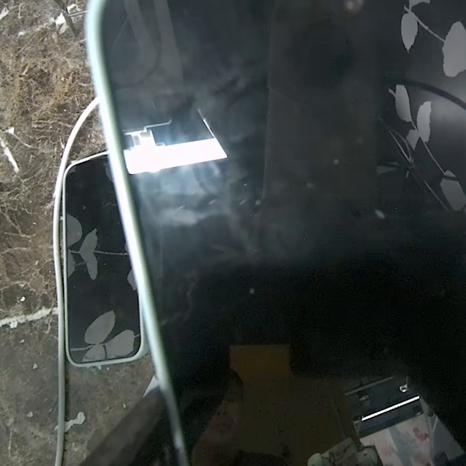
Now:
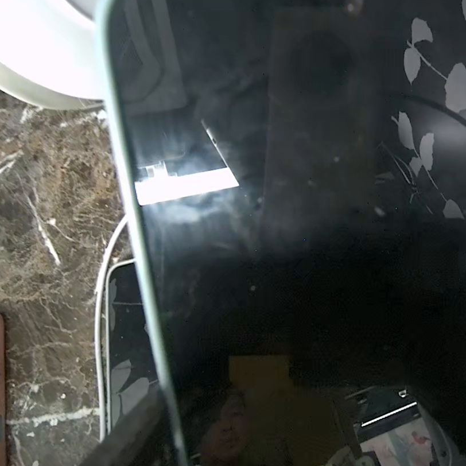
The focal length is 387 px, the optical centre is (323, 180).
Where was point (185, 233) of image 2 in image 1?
moved
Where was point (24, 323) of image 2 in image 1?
out of view
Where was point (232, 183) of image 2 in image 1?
moved
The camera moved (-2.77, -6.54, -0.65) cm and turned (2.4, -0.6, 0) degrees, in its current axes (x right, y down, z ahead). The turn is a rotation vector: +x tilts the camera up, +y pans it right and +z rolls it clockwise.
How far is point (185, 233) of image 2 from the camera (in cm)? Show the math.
Match in image 1: it moved, so can't triangulate
Depth ≈ 7.3 cm
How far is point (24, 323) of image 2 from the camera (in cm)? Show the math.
Match in image 1: out of view, so can't triangulate
Depth ≈ 35.9 cm
